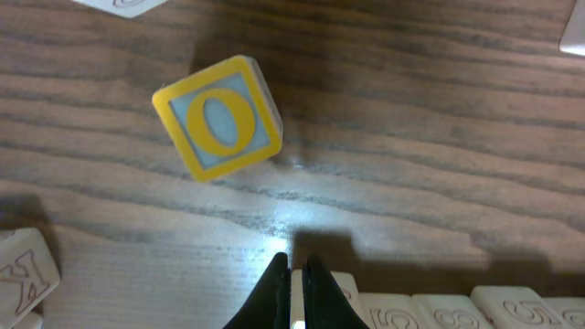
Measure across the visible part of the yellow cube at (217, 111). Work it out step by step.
True size ≈ 2.9 cm
Edge pixels: (199, 71), (242, 166)
Size in the image = √((242 - 199)² + (166 - 71)²) = 104 px
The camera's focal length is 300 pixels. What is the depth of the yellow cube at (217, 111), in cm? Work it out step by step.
Distance from the camera = focal length · true size / size in the image = 300 · 2.9 / 104 = 8.4 cm
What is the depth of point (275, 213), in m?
0.13
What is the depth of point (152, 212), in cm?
12.7
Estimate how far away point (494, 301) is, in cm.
13.6
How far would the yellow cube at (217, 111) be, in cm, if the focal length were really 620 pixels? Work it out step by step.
Distance from the camera = focal length · true size / size in the image = 620 · 2.9 / 104 = 17.3 cm
